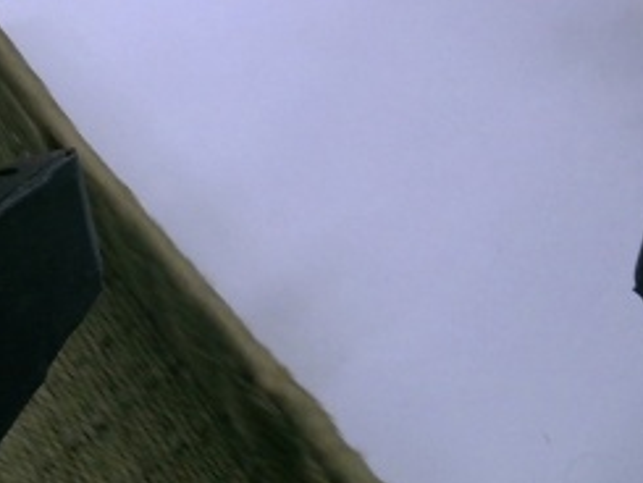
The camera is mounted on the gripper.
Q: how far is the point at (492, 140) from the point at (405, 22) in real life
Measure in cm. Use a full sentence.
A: The distance separating the point at (405, 22) and the point at (492, 140) is roughly 11.8cm.
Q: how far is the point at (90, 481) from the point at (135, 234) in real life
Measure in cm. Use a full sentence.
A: The distance separating the point at (135, 234) and the point at (90, 481) is roughly 11.9cm.
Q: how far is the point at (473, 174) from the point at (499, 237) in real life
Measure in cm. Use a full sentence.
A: The distance separating the point at (499, 237) and the point at (473, 174) is roughly 4.4cm.
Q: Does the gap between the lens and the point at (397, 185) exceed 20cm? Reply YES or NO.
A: YES
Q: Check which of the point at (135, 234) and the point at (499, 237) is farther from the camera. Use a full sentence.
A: Checking the point at (135, 234) against the point at (499, 237), the farther from the camera turns out to be the point at (499, 237).
